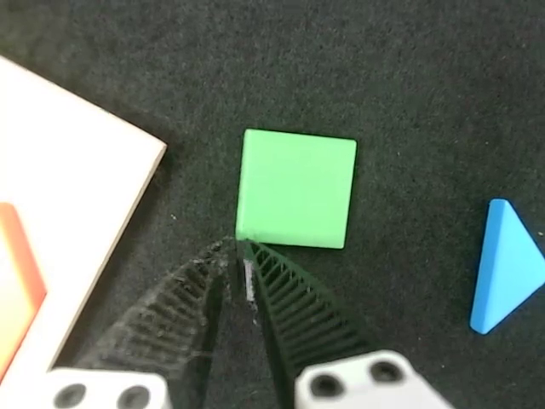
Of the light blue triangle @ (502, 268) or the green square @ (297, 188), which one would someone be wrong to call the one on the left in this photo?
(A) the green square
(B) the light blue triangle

(B)

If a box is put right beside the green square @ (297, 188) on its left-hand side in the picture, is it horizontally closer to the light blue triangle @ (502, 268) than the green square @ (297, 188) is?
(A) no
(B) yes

(A)

